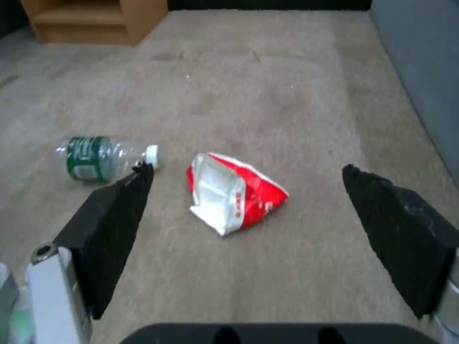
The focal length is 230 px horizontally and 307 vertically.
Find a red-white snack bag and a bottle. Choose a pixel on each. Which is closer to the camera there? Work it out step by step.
Red-white snack bag: pixel (234, 193), depth ≈ 33.2 cm
Bottle: pixel (103, 155), depth ≈ 39.2 cm
Depths: 33.2 < 39.2
Closer to the camera: red-white snack bag
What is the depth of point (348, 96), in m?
0.547
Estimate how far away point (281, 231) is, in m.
0.343
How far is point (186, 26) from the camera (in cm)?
90.9
